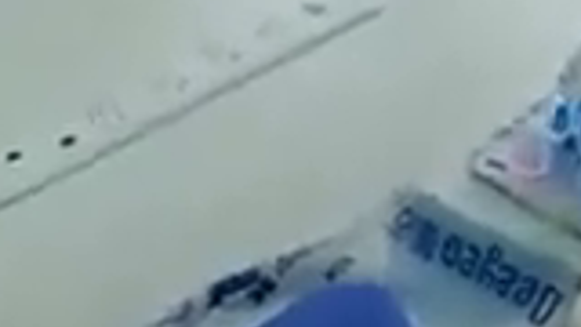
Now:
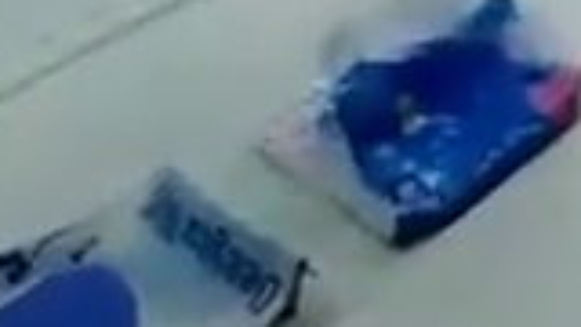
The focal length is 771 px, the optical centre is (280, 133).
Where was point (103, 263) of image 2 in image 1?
[366, 281]
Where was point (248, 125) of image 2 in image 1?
[460, 150]
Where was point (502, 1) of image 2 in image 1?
out of view
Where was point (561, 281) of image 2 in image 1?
out of view
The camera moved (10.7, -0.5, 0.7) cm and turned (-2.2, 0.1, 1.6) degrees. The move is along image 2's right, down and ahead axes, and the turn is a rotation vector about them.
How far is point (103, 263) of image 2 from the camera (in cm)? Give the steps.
Match in image 1: (366, 281)
Lens distortion: small
With the camera's turn undone = (366, 281) rotated by (2.2, -0.1, -1.6) degrees = (368, 248)
Parallax in x = 368 - 103 = 265 px
Pixels from centre = 368 - 280 = 88 px
Depth = (focal length * move right - pixels from centre * move ahead) / parallax = (771 * 10.7 - 88 * 0.7) / 265 = (8249.7 - 61.6) / 265 = 8188.1 / 265 = 30.9 cm
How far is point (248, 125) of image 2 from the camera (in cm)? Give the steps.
Match in image 1: (460, 150)
Lens distortion: small
With the camera's turn undone = (460, 150) rotated by (2.2, -0.1, -1.6) degrees = (459, 115)
Parallax in x = 459 - 248 = 211 px
Pixels from centre = 459 - 280 = 179 px
Depth = (focal length * move right - pixels from centre * move ahead) / parallax = (771 * 10.7 - 179 * 0.7) / 211 = (8249.7 - 125.3) / 211 = 8124.4 / 211 = 38.5 cm
